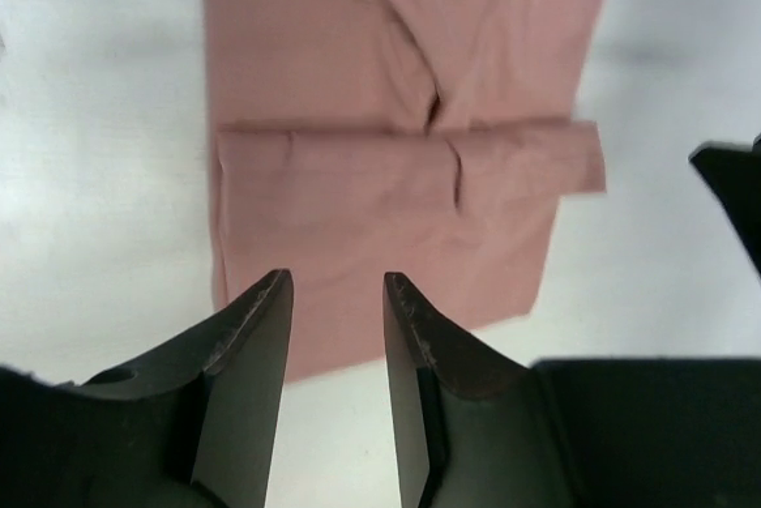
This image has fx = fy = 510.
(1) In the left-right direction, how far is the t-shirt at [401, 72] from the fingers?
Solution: 2.8 cm right
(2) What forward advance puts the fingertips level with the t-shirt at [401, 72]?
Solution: Approximately 15.0 cm
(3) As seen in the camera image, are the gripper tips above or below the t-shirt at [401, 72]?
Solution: Below
